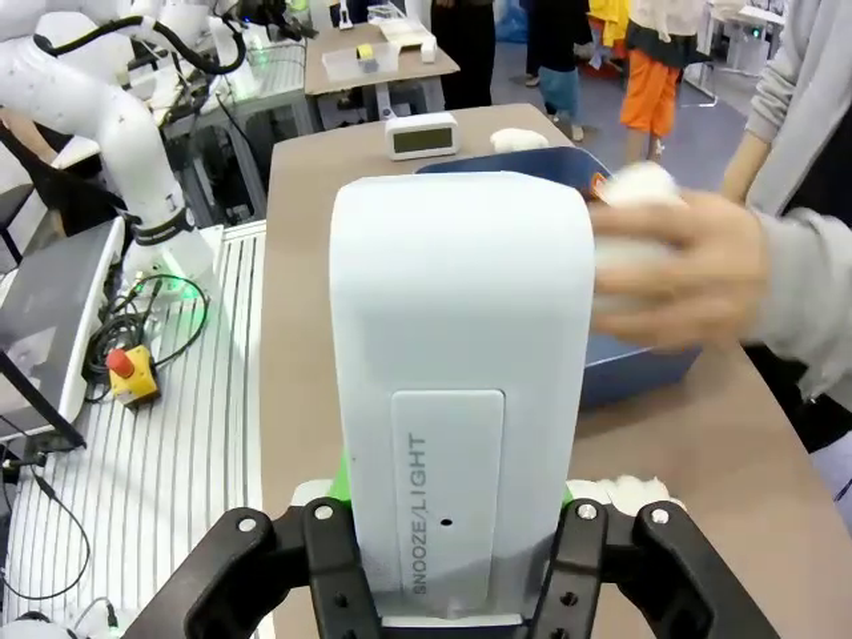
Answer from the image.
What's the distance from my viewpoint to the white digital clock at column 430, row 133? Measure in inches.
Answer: 33.0 inches
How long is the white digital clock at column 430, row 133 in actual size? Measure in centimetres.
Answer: 13.0 centimetres
